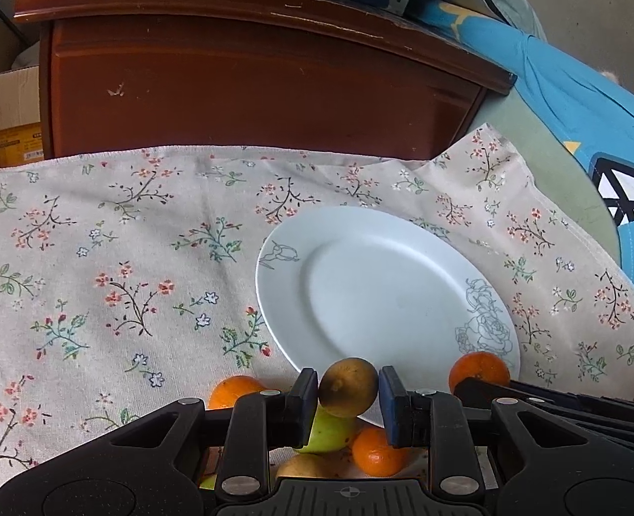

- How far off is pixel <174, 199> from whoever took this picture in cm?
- 28.4cm
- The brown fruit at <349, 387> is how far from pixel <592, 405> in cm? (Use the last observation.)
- 12.5cm
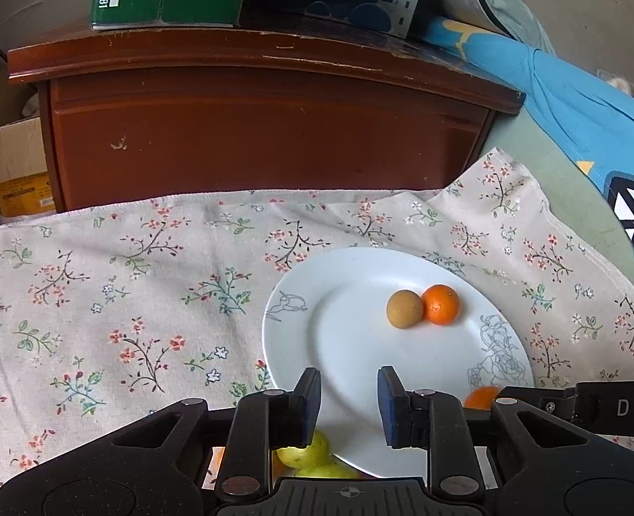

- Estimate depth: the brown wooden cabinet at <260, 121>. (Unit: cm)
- 30.6cm
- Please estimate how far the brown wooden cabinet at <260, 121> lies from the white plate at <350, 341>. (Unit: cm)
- 19.7cm
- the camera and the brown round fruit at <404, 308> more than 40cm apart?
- no
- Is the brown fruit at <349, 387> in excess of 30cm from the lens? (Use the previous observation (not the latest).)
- no
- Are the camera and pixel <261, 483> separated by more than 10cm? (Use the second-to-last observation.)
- no
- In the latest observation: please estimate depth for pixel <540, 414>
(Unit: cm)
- 7.7cm
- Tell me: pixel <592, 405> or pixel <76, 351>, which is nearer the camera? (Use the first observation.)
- pixel <592, 405>
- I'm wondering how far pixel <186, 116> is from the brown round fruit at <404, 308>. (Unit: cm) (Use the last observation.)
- 23.1cm
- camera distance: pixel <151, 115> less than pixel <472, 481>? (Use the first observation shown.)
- no
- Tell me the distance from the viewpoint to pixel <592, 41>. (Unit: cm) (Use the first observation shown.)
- 73.1cm
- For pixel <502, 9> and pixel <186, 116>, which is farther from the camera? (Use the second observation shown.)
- pixel <502, 9>
